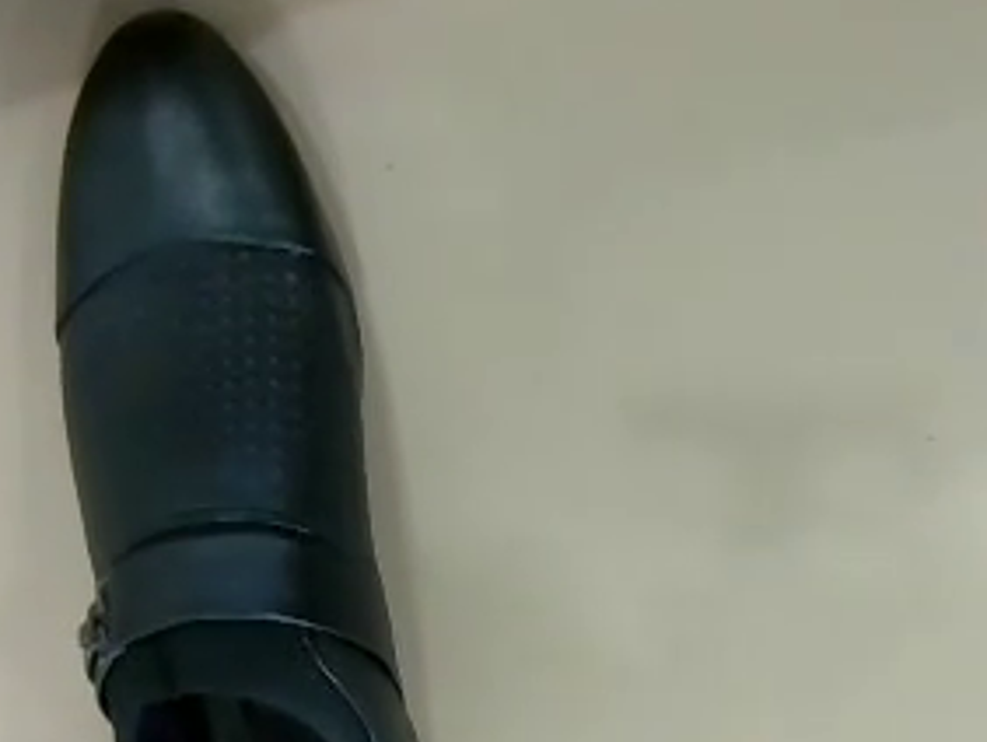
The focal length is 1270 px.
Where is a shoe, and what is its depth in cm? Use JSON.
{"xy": [236, 523], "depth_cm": 28.9}
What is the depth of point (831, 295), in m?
0.36
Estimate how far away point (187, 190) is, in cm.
30.8
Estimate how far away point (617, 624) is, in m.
0.39
